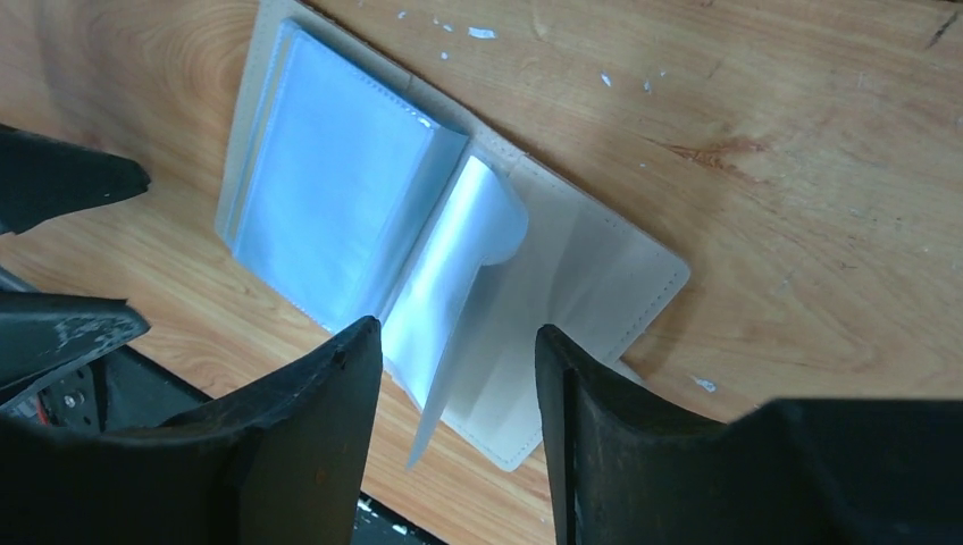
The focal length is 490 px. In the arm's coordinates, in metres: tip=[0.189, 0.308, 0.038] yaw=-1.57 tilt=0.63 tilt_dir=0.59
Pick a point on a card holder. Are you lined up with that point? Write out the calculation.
Card holder: at (522, 258)
Where the gripper would land if lowered straight down: (481, 303)
Error right in the image ≈ 0.013 m
Error up in the image ≈ 0.017 m
Image right, in the arm's axes = (cos(yaw), sin(yaw)) = (cos(-1.57), sin(-1.57)) = (0.001, -1.000)
Image up, in the arm's axes = (-sin(yaw), cos(yaw)) = (1.000, 0.001)
Move = error right · image right + error up · image up = 0.013 · (0.001, -1.000) + 0.017 · (1.000, 0.001) = (0.017, -0.013) m
Target = tip + move = (0.189, 0.308) + (0.017, -0.013) = (0.206, 0.295) m
Distance to move = √(0.017² + (-0.013)²) = 0.021 m
Lined up (within 0.02 m)? 0.021 ≥ 0.02, so no
